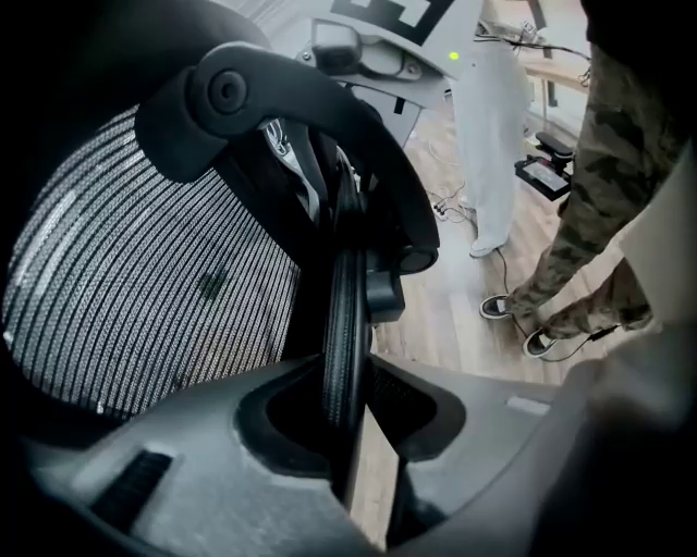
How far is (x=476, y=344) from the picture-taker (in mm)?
628

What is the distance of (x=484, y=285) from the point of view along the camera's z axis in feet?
2.338

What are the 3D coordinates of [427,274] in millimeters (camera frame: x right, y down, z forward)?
(467, -13, 919)

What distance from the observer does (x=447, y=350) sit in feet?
2.284

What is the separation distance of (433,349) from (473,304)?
306 mm

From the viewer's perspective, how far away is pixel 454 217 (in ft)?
3.123

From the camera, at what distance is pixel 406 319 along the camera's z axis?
34.84 inches

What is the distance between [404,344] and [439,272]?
454 millimetres

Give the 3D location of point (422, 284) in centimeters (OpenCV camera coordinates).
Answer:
(43.0, 4.5, 91.5)

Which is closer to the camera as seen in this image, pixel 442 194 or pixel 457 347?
pixel 457 347

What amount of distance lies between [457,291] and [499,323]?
26.6 centimetres

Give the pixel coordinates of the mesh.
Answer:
(143, 284)

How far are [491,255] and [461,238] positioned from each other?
0.207 metres

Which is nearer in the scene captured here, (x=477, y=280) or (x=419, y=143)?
(x=477, y=280)

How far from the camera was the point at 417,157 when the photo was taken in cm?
140.2

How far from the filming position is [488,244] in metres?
0.724

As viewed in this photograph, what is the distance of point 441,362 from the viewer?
0.685m

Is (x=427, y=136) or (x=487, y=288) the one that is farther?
(x=427, y=136)
